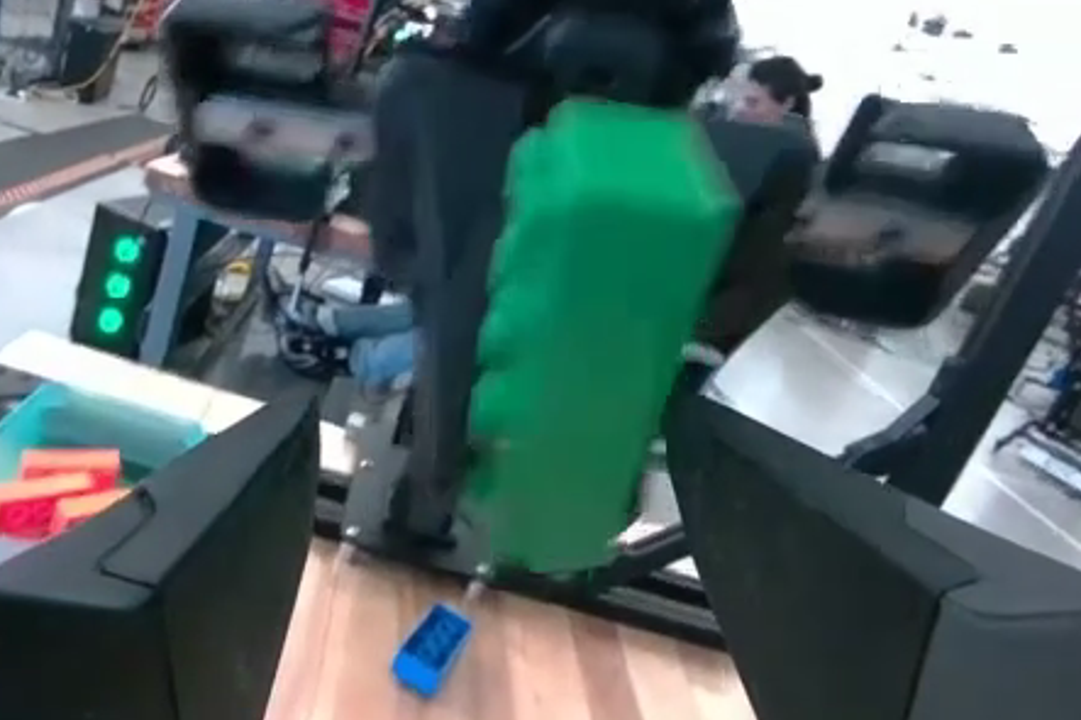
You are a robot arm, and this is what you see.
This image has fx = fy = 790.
The physical width of the green block seen at (623, 206) comes out to 0.03 m.
Along the camera's viewing axis, the blue block seen at (435, 645) is 0.53 m out.
At full length, the green block seen at (623, 206) measures close to 0.07 m.
Measured from the camera, the closer of the green block seen at (623, 206) and the teal tray is the green block.
